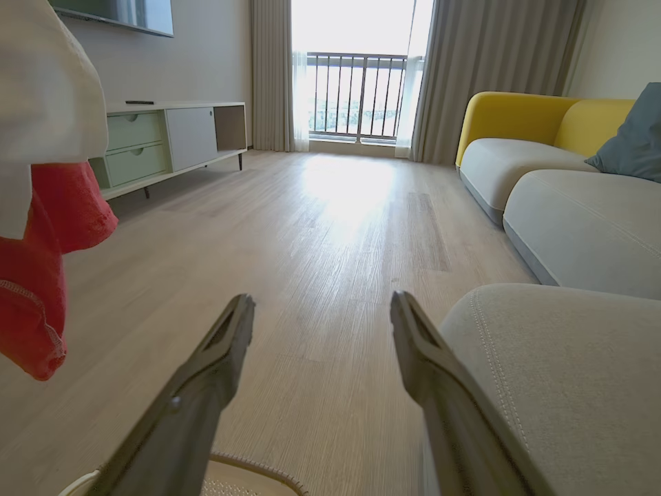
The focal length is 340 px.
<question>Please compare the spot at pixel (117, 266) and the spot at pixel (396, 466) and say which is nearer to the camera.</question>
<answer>the spot at pixel (396, 466)</answer>
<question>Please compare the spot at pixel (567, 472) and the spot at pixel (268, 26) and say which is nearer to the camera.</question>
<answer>the spot at pixel (567, 472)</answer>
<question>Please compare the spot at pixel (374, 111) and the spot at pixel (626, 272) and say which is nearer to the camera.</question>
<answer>the spot at pixel (626, 272)</answer>
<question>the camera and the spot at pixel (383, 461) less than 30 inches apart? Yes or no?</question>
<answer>yes</answer>
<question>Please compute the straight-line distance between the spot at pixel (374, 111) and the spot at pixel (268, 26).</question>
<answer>approx. 50.6 inches</answer>
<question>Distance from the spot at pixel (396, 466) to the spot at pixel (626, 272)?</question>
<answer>approx. 25.6 inches</answer>
